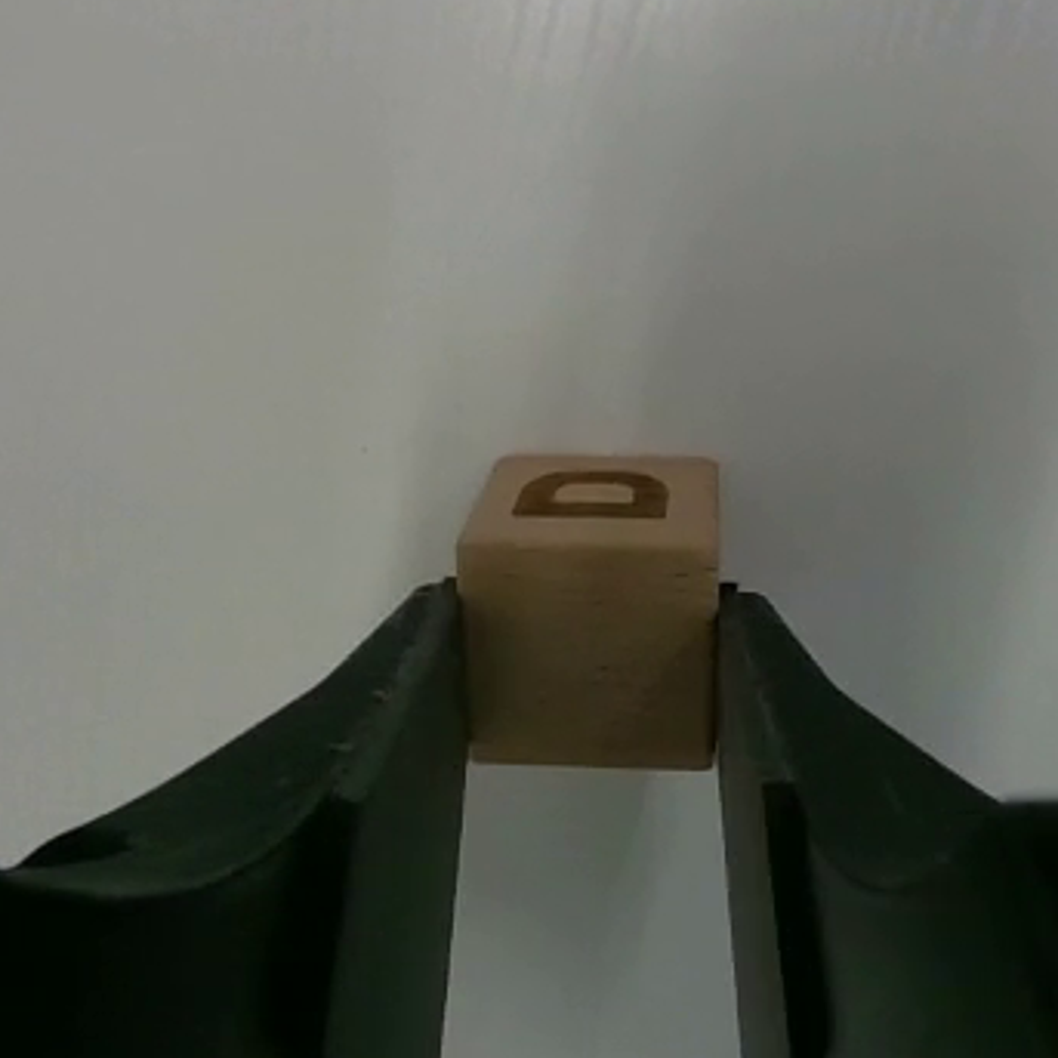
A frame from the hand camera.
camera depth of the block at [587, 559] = 137 mm.
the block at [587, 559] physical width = 29 mm.
